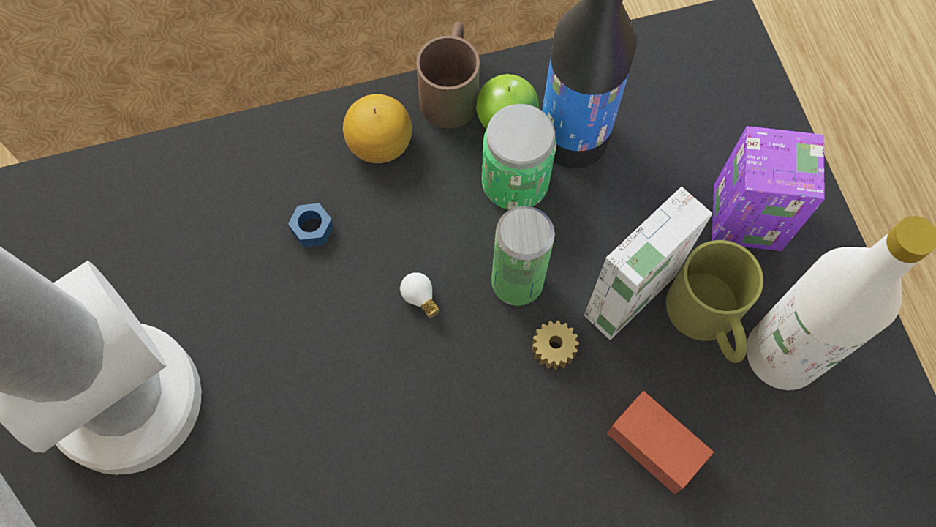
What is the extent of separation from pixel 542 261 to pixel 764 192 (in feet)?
0.709

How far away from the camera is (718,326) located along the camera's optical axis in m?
0.926

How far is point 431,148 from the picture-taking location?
3.432ft

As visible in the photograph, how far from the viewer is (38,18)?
1.312 m

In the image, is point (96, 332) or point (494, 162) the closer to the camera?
point (96, 332)

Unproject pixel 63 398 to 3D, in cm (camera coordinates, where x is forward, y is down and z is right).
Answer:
(73.6, 10.3, -30.9)

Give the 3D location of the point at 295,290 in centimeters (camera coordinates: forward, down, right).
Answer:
(98.5, 2.8, -17.7)

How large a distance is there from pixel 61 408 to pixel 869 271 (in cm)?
63.1

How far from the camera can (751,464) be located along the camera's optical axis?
3.032 feet

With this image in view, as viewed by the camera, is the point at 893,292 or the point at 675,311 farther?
the point at 675,311

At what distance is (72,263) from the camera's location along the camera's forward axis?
0.994 meters

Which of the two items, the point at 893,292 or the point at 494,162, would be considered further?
the point at 494,162

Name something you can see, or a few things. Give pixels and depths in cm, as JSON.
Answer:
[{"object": "nut", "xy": [309, 214], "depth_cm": 100.4}, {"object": "mug", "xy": [719, 288], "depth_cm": 98.5}]

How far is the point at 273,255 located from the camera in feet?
3.277

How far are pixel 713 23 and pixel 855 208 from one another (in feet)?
3.115

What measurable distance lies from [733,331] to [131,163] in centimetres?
64.9

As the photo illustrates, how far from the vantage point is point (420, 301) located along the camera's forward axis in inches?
37.71

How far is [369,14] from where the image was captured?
1.503m
